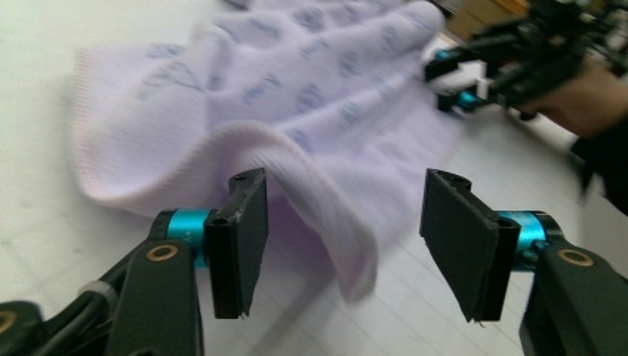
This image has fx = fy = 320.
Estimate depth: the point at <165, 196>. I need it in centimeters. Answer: 12 centimeters
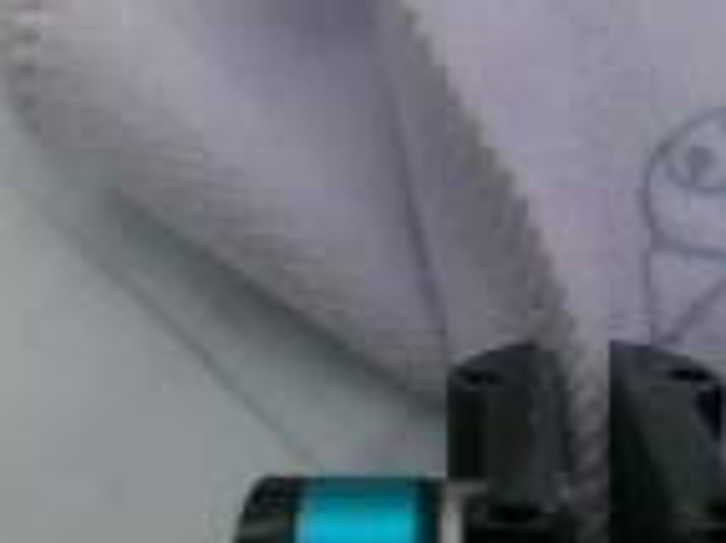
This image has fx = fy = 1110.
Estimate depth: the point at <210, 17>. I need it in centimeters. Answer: 11 centimeters
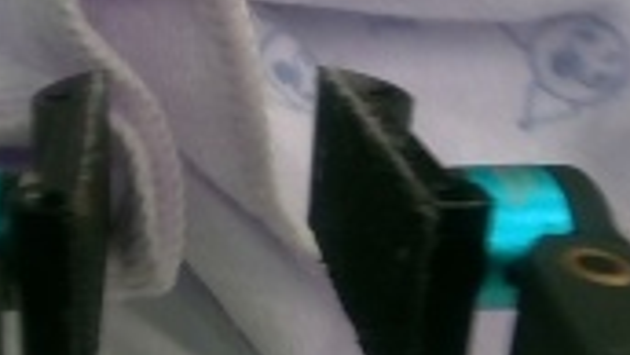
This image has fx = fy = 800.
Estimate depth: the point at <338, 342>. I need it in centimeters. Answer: 14 centimeters
